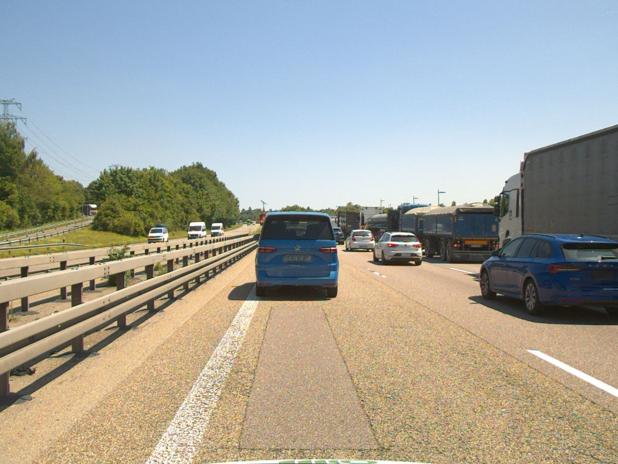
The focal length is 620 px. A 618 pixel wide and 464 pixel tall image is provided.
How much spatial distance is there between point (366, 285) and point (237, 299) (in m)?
4.93

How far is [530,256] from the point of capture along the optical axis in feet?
40.3

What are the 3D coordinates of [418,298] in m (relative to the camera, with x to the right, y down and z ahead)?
(2.46, 1.42, 14.02)

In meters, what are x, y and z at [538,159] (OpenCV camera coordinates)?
(7.17, -2.16, 19.67)

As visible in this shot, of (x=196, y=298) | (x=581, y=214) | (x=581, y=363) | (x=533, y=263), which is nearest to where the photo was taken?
(x=581, y=363)

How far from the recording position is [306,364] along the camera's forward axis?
7129 mm

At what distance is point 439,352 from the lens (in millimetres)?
7995

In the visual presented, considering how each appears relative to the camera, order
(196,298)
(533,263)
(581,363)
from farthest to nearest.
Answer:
(196,298) → (533,263) → (581,363)

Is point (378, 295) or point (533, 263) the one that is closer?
point (533, 263)

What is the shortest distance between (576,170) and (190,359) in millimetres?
13478

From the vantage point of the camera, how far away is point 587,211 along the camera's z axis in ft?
53.8

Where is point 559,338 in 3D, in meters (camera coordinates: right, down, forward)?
(3.59, 1.45, 9.02)

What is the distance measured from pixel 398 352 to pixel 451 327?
2353 millimetres

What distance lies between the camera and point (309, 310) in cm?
1182

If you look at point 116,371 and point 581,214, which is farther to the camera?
point 581,214

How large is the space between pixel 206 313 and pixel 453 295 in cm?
624

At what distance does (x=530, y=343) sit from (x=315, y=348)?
2.96m

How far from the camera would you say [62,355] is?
7.33m

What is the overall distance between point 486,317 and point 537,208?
9.66m

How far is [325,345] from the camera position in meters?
8.18

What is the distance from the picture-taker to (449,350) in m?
8.03

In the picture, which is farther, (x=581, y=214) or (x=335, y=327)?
(x=581, y=214)

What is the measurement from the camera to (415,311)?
11687mm
